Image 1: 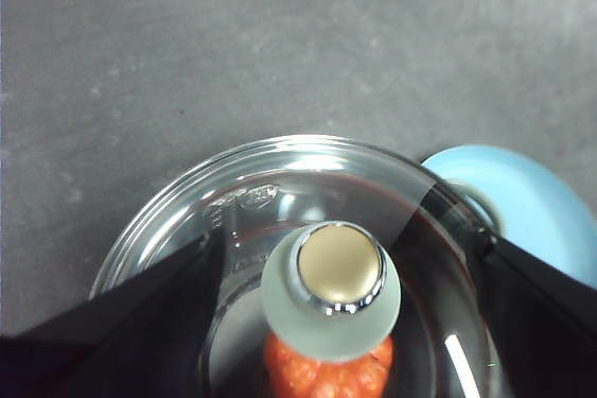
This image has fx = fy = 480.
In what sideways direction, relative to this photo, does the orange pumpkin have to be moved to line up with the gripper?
right
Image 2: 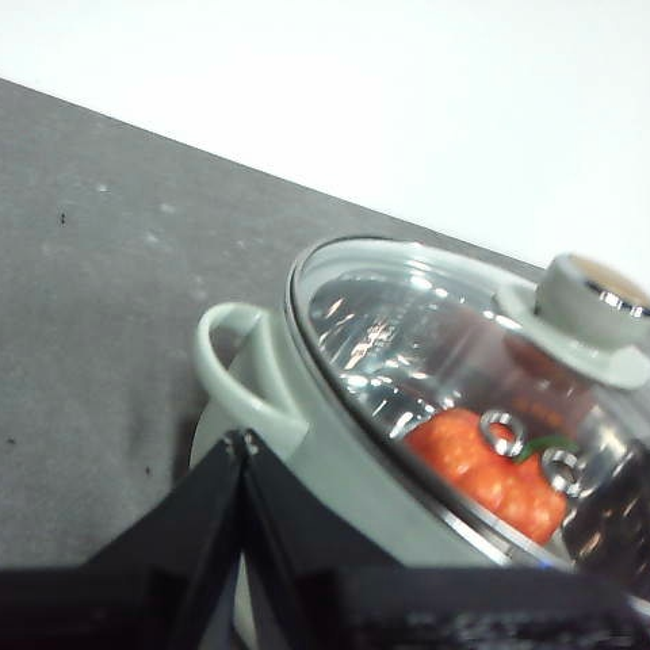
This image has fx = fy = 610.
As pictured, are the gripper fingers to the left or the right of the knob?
left
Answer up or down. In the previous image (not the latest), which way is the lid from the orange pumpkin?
up
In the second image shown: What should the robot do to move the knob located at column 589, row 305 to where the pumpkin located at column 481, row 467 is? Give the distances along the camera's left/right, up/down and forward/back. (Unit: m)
0.029 left, 0.074 down, 0.037 forward
